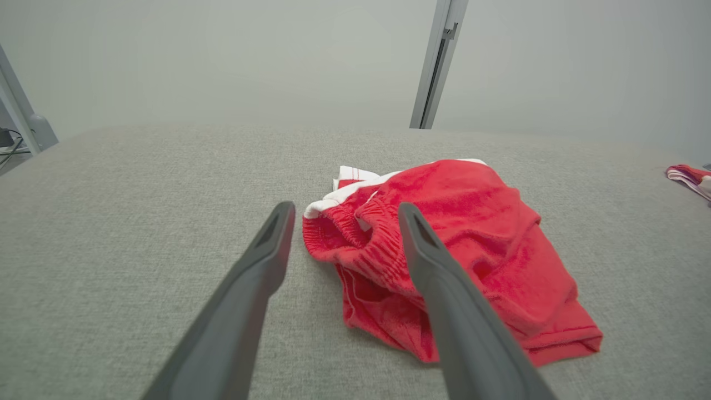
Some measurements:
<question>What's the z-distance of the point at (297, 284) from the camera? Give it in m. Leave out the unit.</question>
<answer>0.177</answer>
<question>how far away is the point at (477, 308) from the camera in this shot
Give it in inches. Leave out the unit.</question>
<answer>2.5</answer>
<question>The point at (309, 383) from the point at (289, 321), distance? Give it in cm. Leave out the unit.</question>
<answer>3.4</answer>
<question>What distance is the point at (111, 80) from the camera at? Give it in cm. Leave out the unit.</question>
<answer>61.7</answer>
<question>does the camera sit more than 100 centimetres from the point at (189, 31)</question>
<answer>no</answer>
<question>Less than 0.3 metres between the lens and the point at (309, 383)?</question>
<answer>yes</answer>
